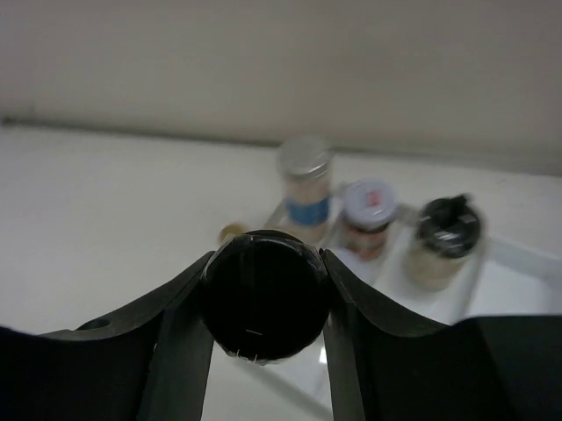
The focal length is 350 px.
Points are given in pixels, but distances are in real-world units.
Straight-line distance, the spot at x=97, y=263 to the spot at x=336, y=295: 49.6 cm.
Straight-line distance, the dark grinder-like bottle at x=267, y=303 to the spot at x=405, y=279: 36.6 cm.
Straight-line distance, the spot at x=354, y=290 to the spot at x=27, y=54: 67.3 cm.
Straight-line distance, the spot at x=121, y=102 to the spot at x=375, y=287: 50.7 cm.
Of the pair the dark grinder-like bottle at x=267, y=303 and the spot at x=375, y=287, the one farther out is the spot at x=375, y=287.
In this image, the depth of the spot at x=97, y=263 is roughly 50.2 cm.
